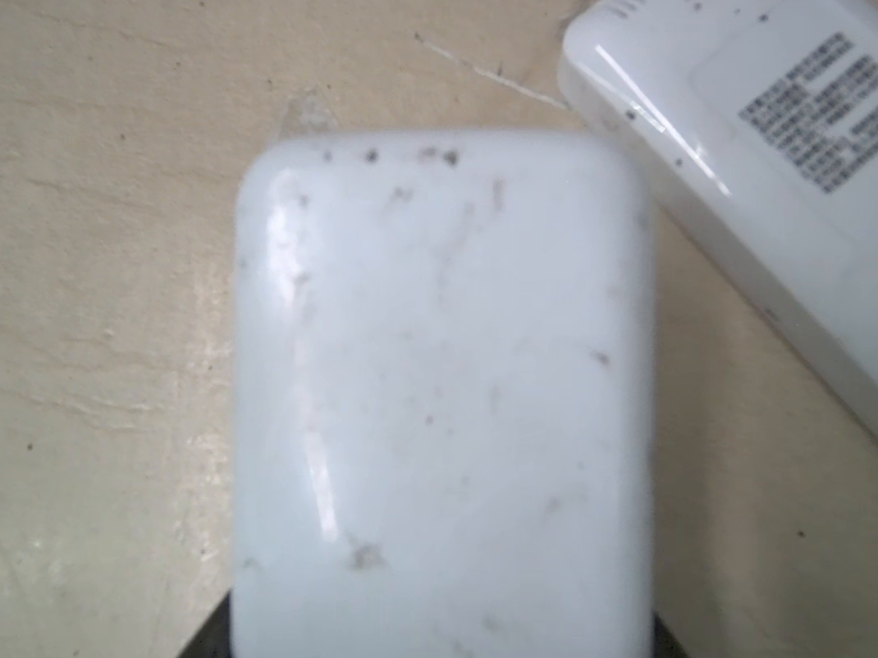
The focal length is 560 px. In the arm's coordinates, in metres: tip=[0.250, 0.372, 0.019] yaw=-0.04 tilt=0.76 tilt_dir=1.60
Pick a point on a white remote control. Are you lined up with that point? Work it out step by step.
White remote control: pixel (442, 405)
Where the gripper would land if lowered vertically: (425, 611)
Offset right in the image ≈ 0.005 m
Offset up in the image ≈ 0.028 m
Image right, in the arm's axes = (cos(yaw), sin(yaw)) = (cos(-0.04), sin(-0.04)) = (0.999, -0.040)
Image up, in the arm's axes = (-sin(yaw), cos(yaw)) = (0.040, 0.999)
Move = offset right · image right + offset up · image up = 0.005 · (0.999, -0.040) + 0.028 · (0.040, 0.999) = (0.006, 0.028) m
Target = tip + move = (0.250, 0.372) + (0.006, 0.028) = (0.256, 0.400) m
Distance to move = √(0.006² + 0.028²) = 0.029 m
Lined up (within 0.02 m)? 0.029 ≥ 0.02, so no
